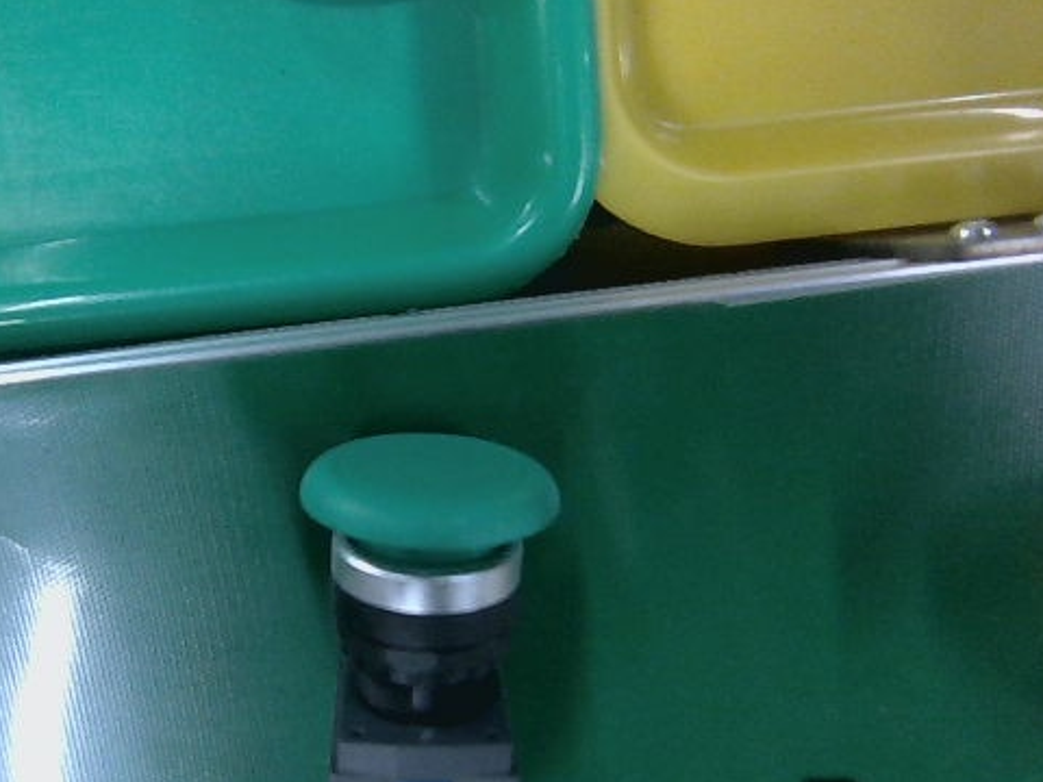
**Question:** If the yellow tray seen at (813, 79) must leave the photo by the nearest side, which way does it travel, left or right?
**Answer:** right

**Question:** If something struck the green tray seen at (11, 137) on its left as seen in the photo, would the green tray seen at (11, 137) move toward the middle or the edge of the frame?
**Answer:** the middle

